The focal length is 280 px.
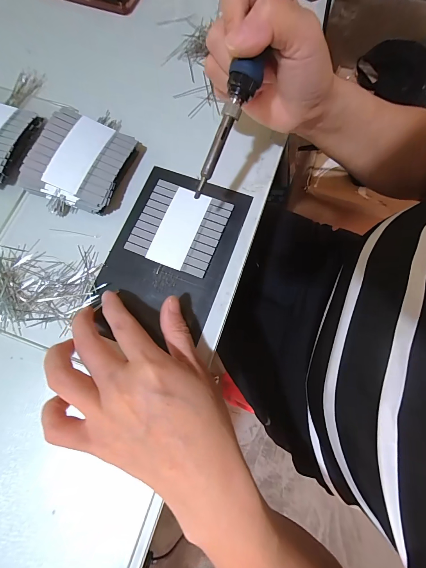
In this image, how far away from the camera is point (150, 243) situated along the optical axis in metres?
0.26

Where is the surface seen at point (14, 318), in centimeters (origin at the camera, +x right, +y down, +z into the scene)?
(-17.1, 3.0, 23.8)

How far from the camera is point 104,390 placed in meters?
0.17

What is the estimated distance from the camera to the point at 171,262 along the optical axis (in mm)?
249

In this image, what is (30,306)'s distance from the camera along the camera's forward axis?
9.51 inches

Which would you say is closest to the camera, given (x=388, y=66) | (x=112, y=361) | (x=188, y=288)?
(x=112, y=361)

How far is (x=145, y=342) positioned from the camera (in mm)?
190

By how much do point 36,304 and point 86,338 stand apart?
0.09m

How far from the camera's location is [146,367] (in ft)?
0.57

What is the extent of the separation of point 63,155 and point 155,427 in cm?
24.4

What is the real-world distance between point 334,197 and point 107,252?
463 millimetres

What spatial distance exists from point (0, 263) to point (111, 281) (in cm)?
10.2

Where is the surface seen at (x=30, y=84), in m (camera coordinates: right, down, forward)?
(-0.206, -0.225, 0.312)

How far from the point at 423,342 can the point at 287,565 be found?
169mm

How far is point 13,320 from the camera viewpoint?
23.8 centimetres

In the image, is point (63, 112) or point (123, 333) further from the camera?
point (63, 112)

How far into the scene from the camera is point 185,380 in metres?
0.18

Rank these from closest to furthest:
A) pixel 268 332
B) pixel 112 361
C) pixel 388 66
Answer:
pixel 112 361, pixel 268 332, pixel 388 66

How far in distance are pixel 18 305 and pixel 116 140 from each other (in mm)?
177

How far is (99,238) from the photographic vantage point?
0.854ft

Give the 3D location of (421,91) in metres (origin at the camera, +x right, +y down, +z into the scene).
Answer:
(0.426, -0.393, 0.563)

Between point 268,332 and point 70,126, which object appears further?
point 268,332
